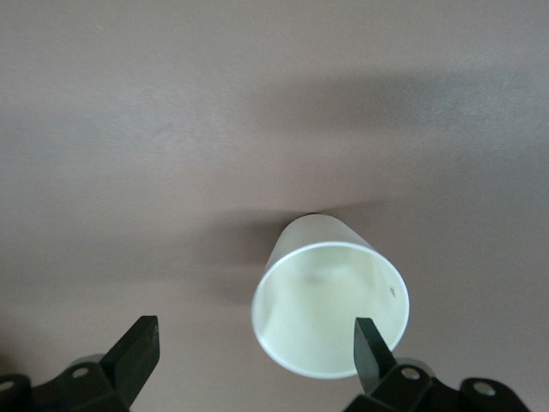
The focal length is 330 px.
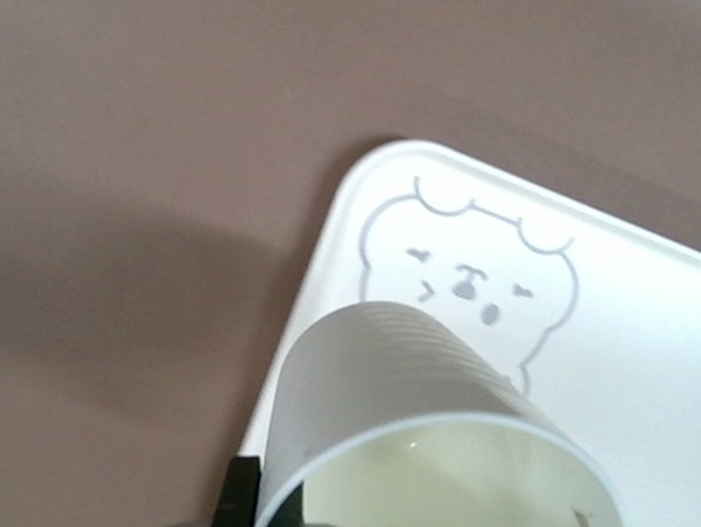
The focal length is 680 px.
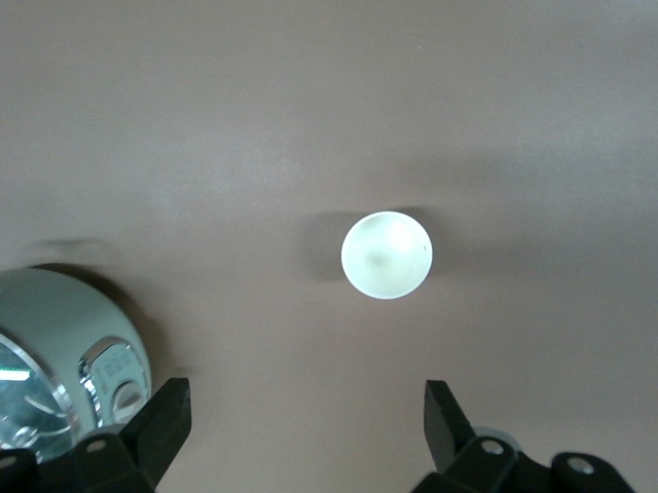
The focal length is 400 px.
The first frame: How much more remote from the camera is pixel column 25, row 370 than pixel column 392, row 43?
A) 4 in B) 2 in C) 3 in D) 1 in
C
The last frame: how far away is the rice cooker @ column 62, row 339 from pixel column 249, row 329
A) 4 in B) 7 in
B
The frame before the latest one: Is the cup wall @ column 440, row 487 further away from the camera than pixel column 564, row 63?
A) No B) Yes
A
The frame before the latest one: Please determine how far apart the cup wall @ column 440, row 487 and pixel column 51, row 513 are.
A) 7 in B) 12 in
A
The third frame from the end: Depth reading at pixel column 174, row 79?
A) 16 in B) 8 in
B
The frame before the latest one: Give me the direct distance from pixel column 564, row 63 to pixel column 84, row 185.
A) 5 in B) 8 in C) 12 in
B
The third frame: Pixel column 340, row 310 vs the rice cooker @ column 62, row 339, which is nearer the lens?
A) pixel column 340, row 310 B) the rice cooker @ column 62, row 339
B
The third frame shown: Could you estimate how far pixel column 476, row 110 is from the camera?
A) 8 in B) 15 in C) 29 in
B
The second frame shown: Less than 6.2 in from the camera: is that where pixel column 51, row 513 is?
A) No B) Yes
A
